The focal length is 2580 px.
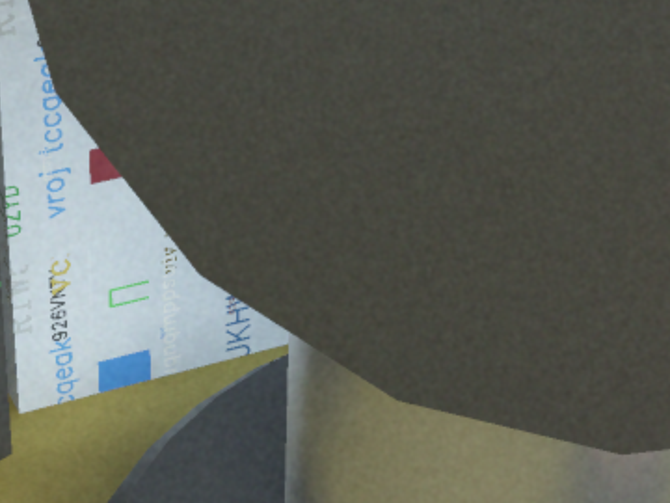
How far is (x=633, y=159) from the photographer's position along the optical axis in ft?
0.797

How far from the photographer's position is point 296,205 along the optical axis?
0.260 m

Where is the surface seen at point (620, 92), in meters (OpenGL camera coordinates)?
(0.027, 0.015, -0.239)

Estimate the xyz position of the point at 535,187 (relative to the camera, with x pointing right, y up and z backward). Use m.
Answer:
(0.019, 0.006, -0.249)

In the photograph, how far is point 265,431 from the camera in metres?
0.391

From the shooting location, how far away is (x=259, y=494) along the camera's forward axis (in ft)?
1.247

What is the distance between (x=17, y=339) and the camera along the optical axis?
43.4 centimetres

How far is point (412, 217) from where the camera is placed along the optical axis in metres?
0.256

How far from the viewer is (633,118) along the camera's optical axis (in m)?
0.240

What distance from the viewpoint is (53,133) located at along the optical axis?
0.412 meters

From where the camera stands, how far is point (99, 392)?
0.448 meters
